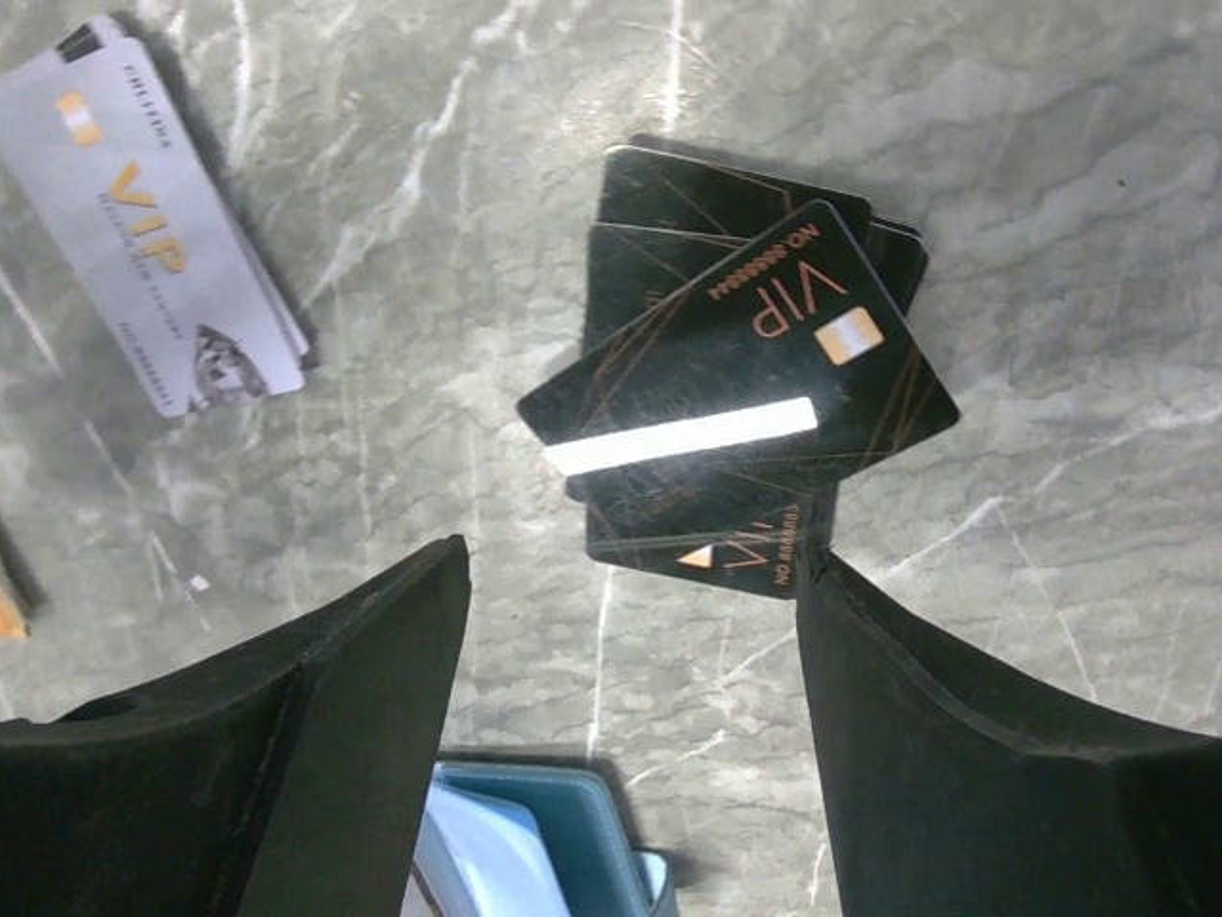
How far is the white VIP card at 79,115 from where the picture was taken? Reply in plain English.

That's 0.193 m.

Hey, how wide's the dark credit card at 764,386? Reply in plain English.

Somewhere near 0.052 m.

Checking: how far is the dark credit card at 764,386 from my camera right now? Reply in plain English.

I'd say 0.172 m.

